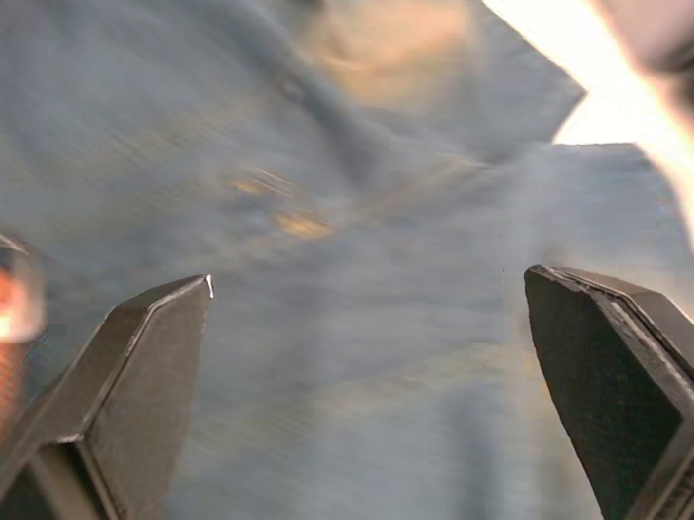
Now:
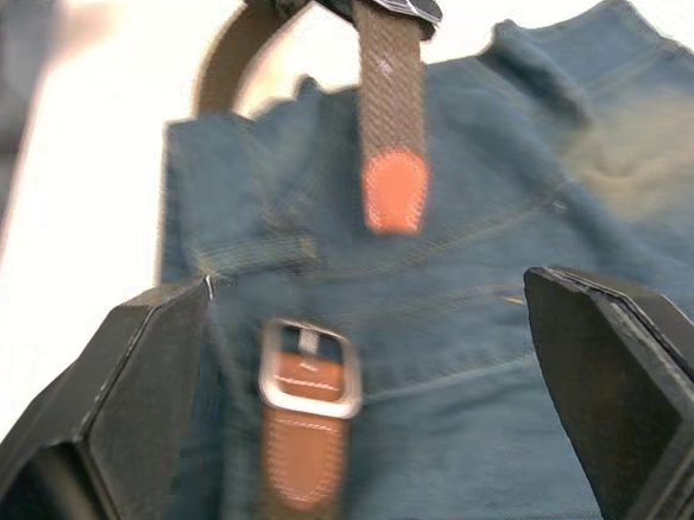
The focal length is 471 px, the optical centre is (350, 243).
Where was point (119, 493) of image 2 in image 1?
on the gripper
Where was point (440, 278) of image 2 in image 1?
[165, 167]
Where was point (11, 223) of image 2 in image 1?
out of view
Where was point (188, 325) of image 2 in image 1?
on the gripper
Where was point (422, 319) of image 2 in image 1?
[144, 212]
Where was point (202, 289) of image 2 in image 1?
on the gripper
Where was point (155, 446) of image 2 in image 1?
on the gripper
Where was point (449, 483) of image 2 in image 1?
hidden
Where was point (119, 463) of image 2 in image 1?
on the gripper
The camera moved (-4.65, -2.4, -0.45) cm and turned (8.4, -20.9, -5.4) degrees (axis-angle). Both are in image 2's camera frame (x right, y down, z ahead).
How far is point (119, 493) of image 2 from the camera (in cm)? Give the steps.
Match in image 1: it moves with the camera, so can't triangulate
Depth ≈ 6.3 cm
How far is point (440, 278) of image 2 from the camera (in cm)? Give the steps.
Match in image 1: (165, 167)
Lens distortion: small
With the camera's turn undone = (165, 167) rotated by (-8.4, 20.9, 5.4) degrees = (351, 232)
Shift in x = 351 - 440 = -89 px
Pixels from centre = 351 - 350 = 1 px
Depth = (focal length × move right - pixels from centre × move ahead) / shift = (471 × (-4.65) - 1 × (-0.45)) / (-89) = (-2190.15 - (-0.45)) / (-89) = -2189.7 / (-89) = 24.6 cm
